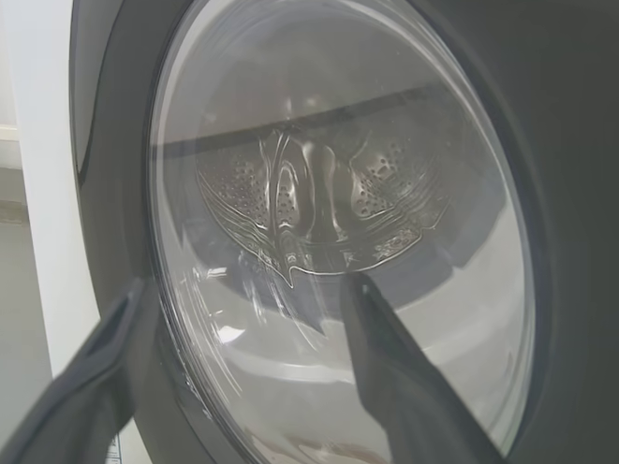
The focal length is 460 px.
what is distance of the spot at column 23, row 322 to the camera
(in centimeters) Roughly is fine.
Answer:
85 cm from the camera.
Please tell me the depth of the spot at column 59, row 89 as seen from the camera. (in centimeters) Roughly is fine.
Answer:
I'd say 37 cm.
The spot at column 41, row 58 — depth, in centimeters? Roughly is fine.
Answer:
35 cm or so.
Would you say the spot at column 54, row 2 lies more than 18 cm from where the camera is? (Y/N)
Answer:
Y.
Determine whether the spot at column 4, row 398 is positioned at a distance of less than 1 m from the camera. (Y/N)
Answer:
Y.
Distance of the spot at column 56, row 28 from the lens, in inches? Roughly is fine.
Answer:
About 14 in.
